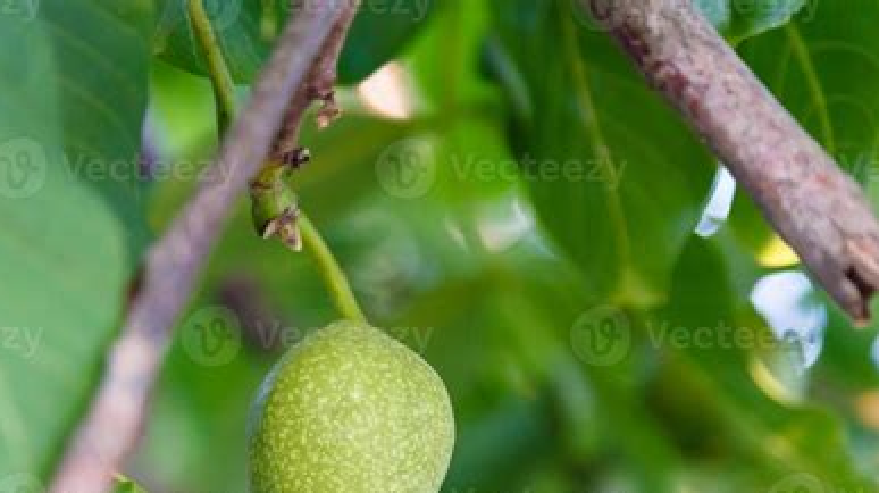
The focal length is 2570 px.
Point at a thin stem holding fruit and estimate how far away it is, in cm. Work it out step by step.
Position in the image: (330, 271)
Opposite edges: (300, 214), (357, 321)
Size in pixels = sqrt((357 - 300)**2 + (321 - 214)**2) = 121 px
Real size ~ 2.4 cm
Distance from the camera = focal length * real size / size in pixels = 2570 * 2.4 / 121 = 51.0 cm
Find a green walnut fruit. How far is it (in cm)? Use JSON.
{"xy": [348, 448], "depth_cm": 48.6}
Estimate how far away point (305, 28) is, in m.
0.418
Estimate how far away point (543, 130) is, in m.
0.596
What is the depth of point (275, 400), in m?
0.490
